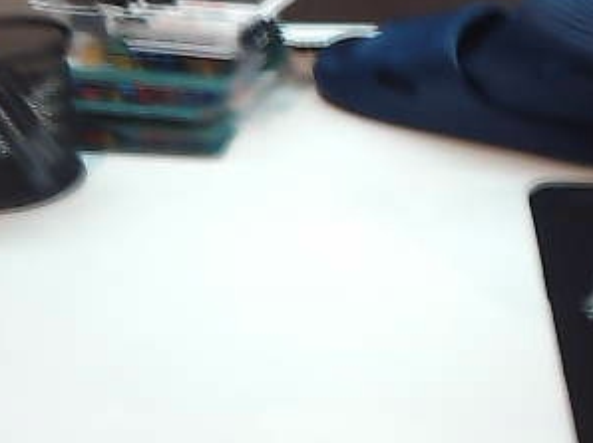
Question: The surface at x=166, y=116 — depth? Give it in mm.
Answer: 629 mm.

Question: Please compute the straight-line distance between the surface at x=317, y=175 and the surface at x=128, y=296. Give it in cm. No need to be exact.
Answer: 16 cm or so.

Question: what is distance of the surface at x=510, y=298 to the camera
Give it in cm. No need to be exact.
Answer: It's 46 cm away.

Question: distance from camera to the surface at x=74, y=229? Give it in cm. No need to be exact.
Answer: I'd estimate 54 cm.

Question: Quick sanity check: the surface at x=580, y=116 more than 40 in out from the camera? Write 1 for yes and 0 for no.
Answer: 0

